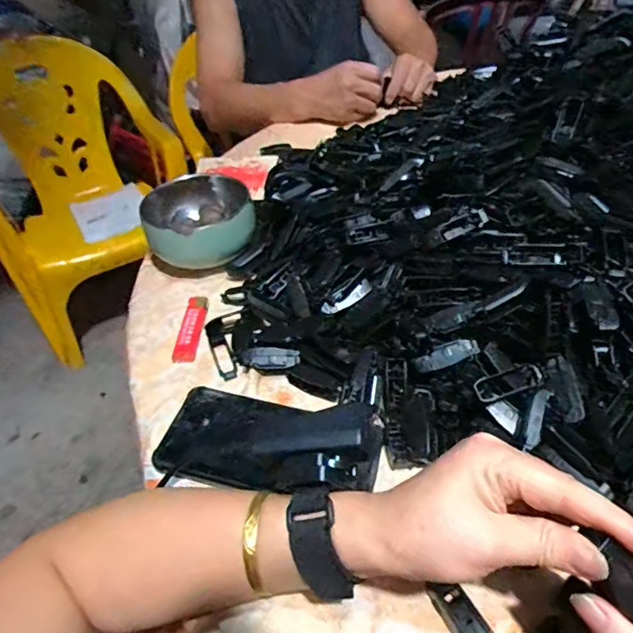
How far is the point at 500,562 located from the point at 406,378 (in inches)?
6.76

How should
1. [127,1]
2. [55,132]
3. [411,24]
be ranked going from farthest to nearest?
[127,1] → [55,132] → [411,24]

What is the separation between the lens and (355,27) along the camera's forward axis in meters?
1.12

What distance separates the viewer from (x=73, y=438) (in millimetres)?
1324

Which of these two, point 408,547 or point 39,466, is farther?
point 39,466

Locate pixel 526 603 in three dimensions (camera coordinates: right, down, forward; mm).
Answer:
(126, 172, 294)

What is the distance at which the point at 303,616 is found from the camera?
0.976 feet

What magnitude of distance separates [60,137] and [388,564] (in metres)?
1.67

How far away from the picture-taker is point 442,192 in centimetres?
44.4

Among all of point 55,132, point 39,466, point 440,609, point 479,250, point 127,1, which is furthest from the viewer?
point 127,1

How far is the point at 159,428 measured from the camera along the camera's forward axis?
15.63 inches

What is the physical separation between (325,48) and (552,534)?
112.4 cm

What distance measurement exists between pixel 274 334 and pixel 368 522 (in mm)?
219

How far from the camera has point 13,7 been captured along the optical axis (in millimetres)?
1981

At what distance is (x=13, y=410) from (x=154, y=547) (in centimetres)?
146.9

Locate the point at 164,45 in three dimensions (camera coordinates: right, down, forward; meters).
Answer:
(-0.570, -1.014, 1.834)

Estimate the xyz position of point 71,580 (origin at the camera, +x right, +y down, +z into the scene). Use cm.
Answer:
(-13.8, 14.9, 27.7)

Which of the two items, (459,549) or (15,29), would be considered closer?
(459,549)

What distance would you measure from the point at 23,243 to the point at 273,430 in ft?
4.23

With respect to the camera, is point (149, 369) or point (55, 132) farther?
point (55, 132)

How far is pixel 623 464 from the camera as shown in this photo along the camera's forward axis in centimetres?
31.4

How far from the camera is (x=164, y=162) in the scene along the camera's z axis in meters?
1.41

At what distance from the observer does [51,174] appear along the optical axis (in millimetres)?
1500
